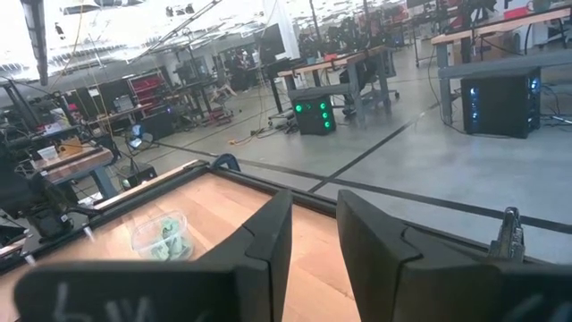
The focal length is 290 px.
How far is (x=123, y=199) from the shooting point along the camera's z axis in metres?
0.743

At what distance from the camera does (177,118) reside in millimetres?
4678

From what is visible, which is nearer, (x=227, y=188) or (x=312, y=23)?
(x=227, y=188)

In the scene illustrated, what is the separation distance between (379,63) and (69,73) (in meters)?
4.079

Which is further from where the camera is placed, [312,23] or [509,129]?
[312,23]

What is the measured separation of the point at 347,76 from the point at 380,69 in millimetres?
464

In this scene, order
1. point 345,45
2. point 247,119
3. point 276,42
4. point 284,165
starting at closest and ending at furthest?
1. point 284,165
2. point 345,45
3. point 276,42
4. point 247,119

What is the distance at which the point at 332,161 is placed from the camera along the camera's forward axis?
2.707m

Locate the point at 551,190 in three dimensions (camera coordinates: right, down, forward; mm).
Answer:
(1523, 178, 1628)

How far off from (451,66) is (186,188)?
2686 mm

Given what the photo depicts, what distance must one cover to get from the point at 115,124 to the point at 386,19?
399.7 cm

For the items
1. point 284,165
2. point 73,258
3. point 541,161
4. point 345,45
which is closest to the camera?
point 73,258

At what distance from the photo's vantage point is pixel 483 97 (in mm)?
2387

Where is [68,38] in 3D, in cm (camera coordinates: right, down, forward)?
(-283.6, -159.0, 372.5)

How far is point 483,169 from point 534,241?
76.3cm

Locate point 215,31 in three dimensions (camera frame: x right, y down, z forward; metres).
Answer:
(-1.108, -2.039, 4.575)

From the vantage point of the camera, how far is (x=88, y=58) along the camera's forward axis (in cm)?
395.5

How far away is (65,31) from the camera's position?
12.138 feet

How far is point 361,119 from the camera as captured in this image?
3381mm

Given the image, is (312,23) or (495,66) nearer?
(495,66)

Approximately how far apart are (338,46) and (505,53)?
168.4 cm

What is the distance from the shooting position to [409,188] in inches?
79.44

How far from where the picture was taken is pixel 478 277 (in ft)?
0.125
